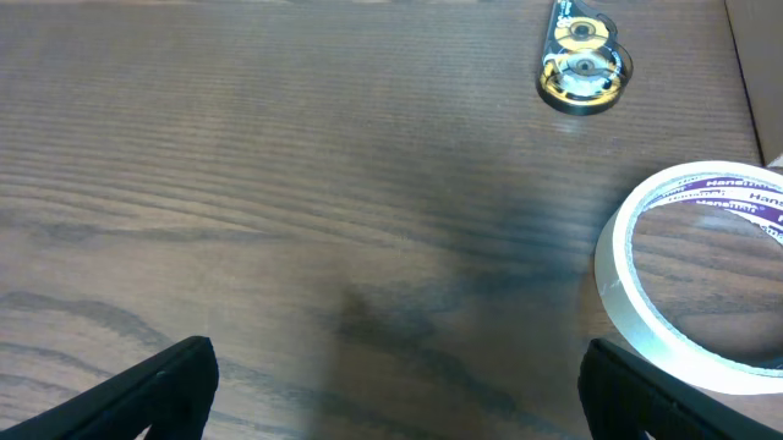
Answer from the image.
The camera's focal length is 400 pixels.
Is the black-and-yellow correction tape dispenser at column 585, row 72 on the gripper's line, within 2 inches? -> no
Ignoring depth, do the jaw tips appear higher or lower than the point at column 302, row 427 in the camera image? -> higher
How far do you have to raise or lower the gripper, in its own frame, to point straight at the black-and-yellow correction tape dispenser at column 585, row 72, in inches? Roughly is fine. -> up: 2
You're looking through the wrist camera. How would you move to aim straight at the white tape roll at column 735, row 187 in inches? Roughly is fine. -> right: 6, up: 0
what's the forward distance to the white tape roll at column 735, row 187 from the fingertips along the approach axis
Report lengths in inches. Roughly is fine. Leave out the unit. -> 3
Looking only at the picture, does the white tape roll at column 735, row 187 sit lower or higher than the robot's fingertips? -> higher
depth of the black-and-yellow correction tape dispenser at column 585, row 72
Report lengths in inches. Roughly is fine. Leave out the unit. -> 8
